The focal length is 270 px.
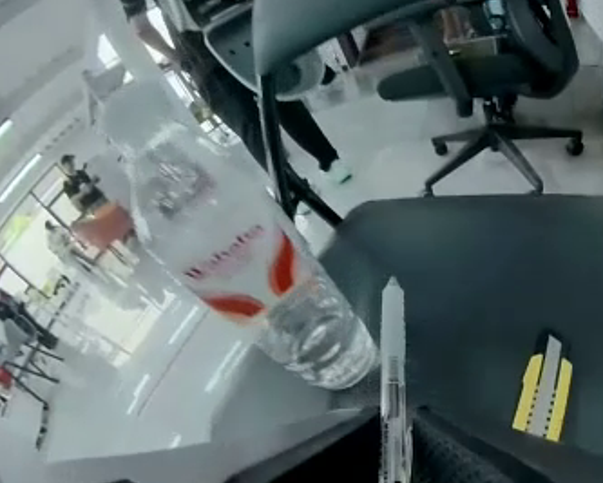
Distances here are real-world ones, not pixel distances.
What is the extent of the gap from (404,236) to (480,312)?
140 millimetres

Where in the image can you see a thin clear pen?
(392, 407)

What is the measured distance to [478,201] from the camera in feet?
0.888

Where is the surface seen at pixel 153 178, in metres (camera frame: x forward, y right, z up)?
(0.121, -0.065, 0.027)

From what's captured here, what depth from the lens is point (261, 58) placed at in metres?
0.311

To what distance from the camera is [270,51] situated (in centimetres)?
29.9

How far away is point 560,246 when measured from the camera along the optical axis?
0.168 meters

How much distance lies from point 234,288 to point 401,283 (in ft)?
0.562

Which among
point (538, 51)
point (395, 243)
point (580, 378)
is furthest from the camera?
point (538, 51)

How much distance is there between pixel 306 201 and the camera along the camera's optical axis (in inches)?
15.48

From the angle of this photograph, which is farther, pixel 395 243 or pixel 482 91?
pixel 482 91

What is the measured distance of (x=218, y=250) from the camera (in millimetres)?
131

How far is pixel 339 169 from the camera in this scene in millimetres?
1445

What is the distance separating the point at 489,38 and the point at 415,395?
891 mm

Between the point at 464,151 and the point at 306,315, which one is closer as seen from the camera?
the point at 306,315

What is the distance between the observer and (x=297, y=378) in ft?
0.798

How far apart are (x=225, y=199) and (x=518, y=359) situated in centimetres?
20.2

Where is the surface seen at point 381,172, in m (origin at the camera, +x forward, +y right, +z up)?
(1.312, 0.377, 0.348)
